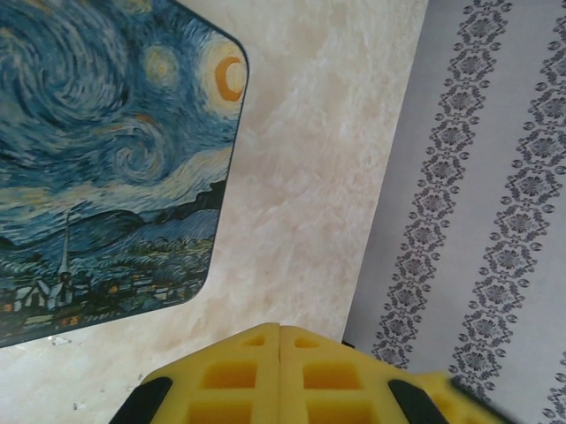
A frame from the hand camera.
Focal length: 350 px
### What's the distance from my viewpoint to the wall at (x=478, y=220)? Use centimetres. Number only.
57.3

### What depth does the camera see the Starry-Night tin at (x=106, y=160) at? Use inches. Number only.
4.9

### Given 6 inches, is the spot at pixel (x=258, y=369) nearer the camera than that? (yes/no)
Yes.

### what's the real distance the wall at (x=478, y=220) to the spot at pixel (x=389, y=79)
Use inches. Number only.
10.9

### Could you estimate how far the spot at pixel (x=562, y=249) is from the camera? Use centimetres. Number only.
51.2

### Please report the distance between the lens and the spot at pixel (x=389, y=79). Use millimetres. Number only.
496

